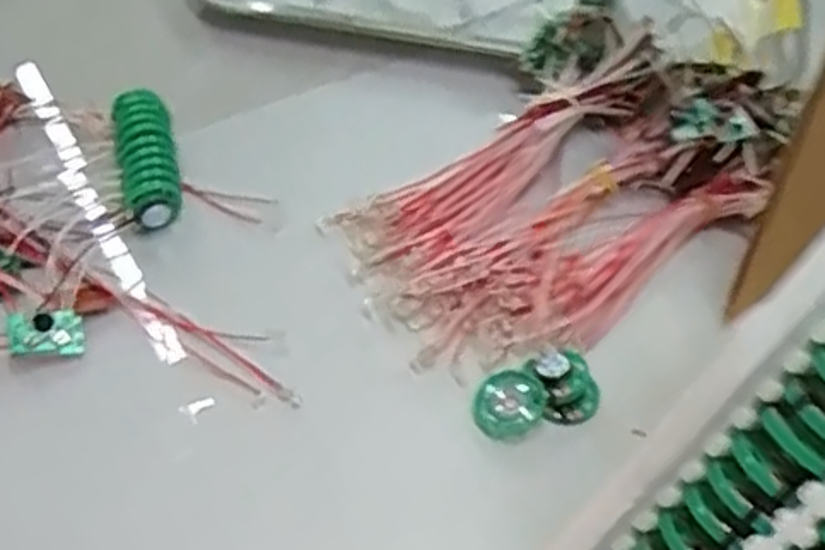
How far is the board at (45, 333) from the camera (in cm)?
41.9
